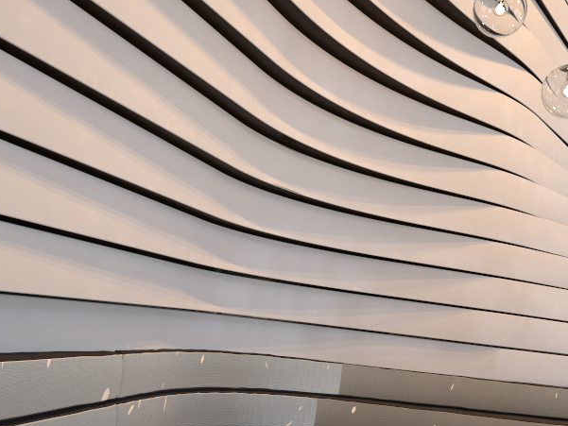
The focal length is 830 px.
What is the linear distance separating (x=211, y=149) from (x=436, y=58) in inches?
56.3

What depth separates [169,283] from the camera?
3.15m

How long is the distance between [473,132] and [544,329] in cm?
113

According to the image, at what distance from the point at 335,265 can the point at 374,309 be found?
33 cm

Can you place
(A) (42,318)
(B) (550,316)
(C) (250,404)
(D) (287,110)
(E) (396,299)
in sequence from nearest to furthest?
(A) (42,318)
(D) (287,110)
(C) (250,404)
(E) (396,299)
(B) (550,316)

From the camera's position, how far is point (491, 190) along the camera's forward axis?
4.22 meters

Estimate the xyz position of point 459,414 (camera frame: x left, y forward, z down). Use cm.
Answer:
(-88, 405, 100)

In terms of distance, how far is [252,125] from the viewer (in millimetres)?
3253

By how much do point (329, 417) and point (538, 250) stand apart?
4.97 feet

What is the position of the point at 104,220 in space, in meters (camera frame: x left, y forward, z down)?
(0.52, 2.50, 0.03)

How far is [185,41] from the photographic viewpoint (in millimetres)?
2570

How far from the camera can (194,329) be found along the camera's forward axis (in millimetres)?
3608

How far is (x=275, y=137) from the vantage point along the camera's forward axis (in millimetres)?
3417

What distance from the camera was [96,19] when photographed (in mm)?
2276

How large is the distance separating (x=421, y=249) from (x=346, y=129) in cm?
79

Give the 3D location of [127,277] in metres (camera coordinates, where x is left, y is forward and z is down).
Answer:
(0.52, 2.78, 0.21)

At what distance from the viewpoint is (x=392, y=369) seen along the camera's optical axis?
412 centimetres

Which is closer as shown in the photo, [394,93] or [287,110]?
[287,110]

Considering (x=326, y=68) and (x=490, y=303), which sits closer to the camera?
(x=326, y=68)

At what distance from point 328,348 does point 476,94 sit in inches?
55.9

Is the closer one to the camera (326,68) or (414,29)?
(326,68)

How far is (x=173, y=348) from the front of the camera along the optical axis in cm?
347

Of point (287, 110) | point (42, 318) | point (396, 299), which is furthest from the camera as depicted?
point (396, 299)
